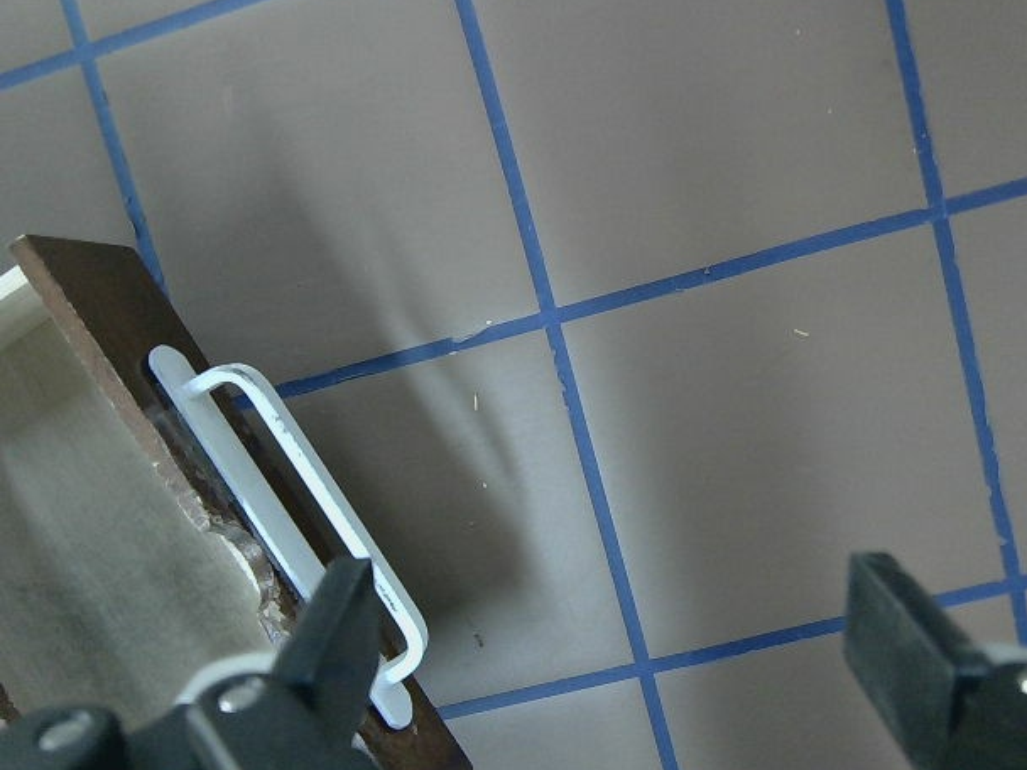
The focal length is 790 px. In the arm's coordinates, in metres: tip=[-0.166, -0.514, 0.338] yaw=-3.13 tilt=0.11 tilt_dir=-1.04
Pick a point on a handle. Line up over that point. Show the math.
Handle: pixel (190, 390)
Going straight down, the gripper lands at: (615, 383)
Offset right in the image ~ -0.200 m
Offset up in the image ~ 0.014 m
Image right, in the arm's axes = (cos(yaw), sin(yaw)) = (cos(-3.13), sin(-3.13)) = (-1.000, -0.012)
Image up, in the arm's axes = (-sin(yaw), cos(yaw)) = (0.012, -1.000)
Move = offset right * image right + offset up * image up = -0.200 * (-1.000, -0.012) + 0.014 * (0.012, -1.000) = (0.200, -0.012) m
Goal = tip + move = (-0.166, -0.514) + (0.200, -0.012) = (0.034, -0.526) m
Distance to move = sqrt(0.200**2 + (-0.012)**2) = 0.200 m
Already lined up (within 0.02 m)? 0.200 >= 0.02, so no
